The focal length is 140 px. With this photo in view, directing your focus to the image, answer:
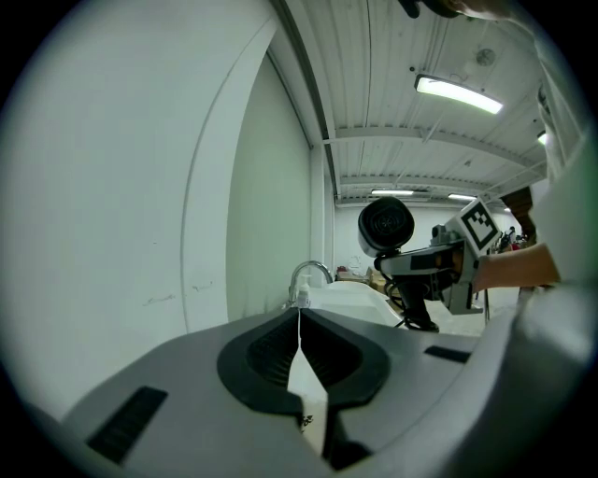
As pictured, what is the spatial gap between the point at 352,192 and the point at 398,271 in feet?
15.09

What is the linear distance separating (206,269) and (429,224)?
5807mm

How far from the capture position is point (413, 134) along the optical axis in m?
1.57

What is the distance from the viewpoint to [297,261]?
4.175ft

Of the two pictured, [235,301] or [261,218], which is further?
[261,218]

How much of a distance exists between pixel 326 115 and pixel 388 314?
84.41 inches

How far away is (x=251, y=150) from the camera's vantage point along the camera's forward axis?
0.59 meters

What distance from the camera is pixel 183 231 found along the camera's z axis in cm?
18.2

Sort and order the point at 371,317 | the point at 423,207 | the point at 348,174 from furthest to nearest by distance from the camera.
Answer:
the point at 423,207 > the point at 348,174 > the point at 371,317

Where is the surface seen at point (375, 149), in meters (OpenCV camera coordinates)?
(1.486, -1.732, 2.277)

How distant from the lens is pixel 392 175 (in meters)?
3.09

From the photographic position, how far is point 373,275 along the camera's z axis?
2564 millimetres

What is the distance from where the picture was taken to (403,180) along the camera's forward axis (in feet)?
10.05

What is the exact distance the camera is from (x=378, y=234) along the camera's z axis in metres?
0.17

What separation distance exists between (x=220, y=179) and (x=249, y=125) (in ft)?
1.71

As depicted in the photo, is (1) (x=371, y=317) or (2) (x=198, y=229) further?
(1) (x=371, y=317)

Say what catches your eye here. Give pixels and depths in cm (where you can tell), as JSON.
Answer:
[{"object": "bag", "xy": [301, 373]}, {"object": "dryer", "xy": [386, 226], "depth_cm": 16.2}]

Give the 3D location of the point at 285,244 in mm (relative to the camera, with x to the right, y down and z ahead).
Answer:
(-94, 39, 991)
